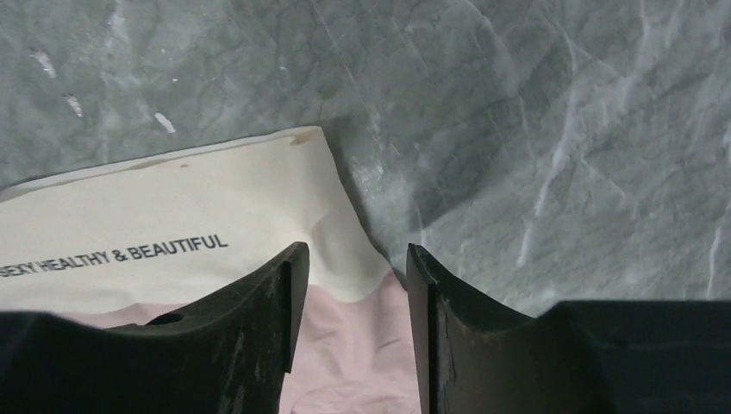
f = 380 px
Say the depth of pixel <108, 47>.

11.9 cm.

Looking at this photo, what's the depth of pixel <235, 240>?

16.8 cm.

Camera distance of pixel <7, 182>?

15.4 cm.

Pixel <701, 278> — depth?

16.7 cm.

